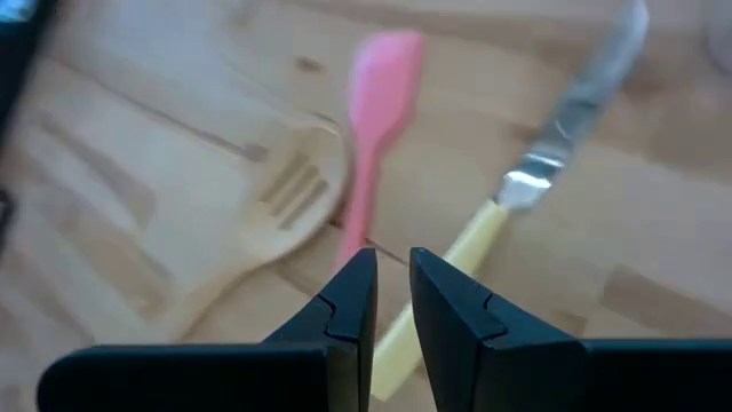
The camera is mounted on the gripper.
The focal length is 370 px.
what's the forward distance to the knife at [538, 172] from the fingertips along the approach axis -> 0.070 m
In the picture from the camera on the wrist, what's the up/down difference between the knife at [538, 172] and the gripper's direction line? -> Up by 0.009 m
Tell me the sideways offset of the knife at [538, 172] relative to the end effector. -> Right by 0.070 m
